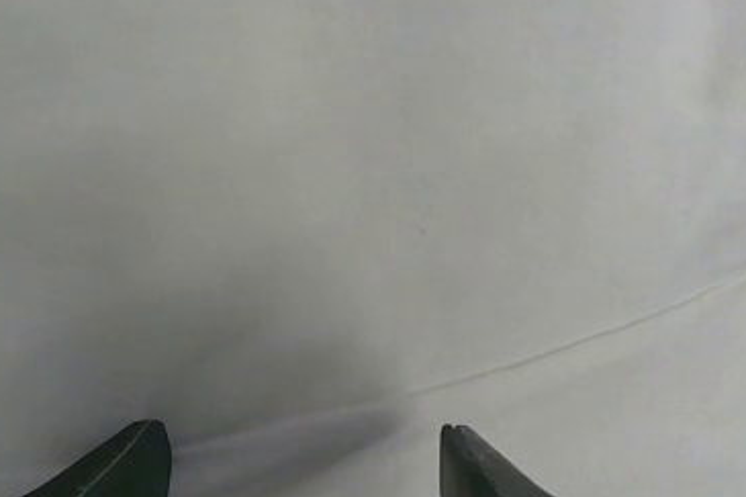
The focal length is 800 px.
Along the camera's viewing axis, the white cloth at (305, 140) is 0.14 m out.
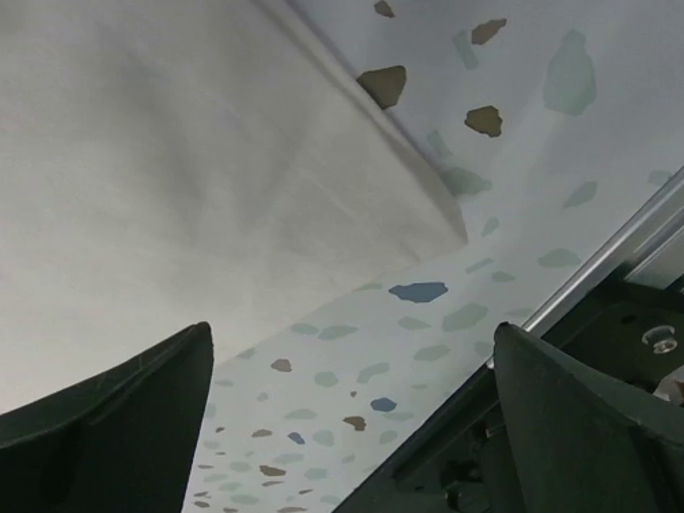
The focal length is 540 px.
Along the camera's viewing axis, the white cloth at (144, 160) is 0.14 m out.
